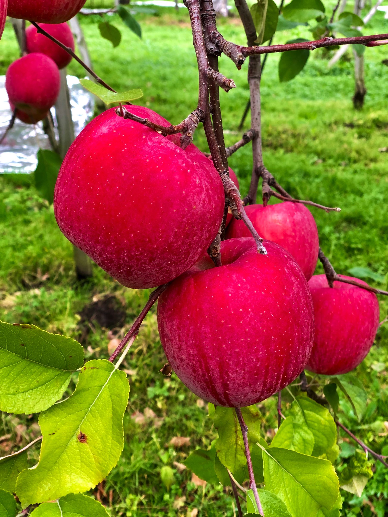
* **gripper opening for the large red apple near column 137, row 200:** 3.3 inches
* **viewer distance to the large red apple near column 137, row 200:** 11.1 inches
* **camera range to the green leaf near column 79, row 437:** 11.1 inches
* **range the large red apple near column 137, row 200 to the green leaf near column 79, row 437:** 4.6 inches
